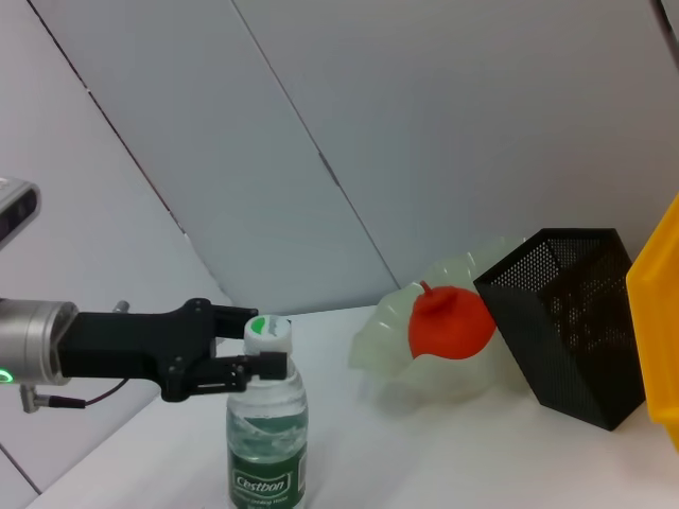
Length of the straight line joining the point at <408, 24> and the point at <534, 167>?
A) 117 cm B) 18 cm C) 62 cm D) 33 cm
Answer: B) 18 cm
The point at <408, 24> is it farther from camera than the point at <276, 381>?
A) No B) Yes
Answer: B) Yes
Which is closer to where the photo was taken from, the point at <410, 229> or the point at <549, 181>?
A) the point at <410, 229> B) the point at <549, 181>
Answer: B) the point at <549, 181>
